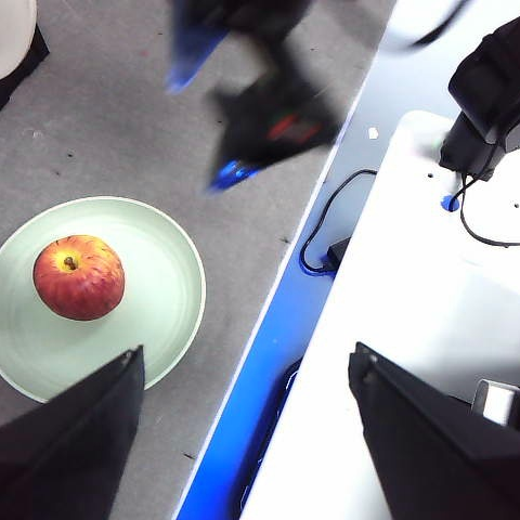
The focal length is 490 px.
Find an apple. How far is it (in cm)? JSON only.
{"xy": [78, 271], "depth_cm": 38.5}
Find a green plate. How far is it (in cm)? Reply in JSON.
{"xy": [41, 351], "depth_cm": 44.1}
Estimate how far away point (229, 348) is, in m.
0.450
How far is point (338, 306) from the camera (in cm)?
46.7
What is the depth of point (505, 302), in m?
0.473
